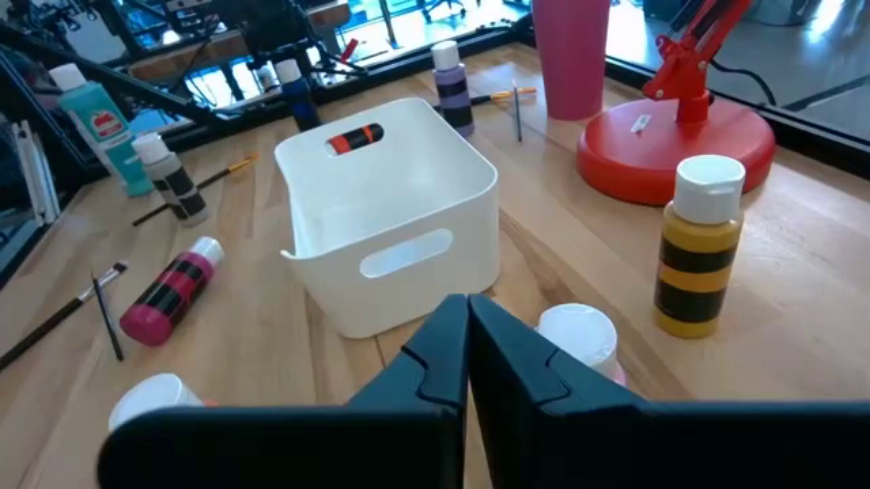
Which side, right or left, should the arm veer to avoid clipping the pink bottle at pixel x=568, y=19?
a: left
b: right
a
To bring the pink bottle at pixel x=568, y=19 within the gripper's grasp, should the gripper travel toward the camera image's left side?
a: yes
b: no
b
